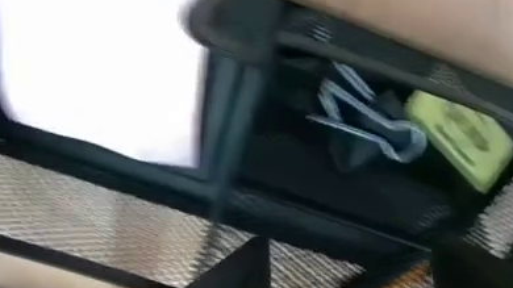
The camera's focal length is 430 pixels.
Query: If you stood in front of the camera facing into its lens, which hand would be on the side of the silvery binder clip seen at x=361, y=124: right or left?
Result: Left
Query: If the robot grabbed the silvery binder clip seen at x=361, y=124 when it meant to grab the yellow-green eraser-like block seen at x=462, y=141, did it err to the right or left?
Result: Left
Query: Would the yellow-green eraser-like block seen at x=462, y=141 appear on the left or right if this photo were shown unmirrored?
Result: Right
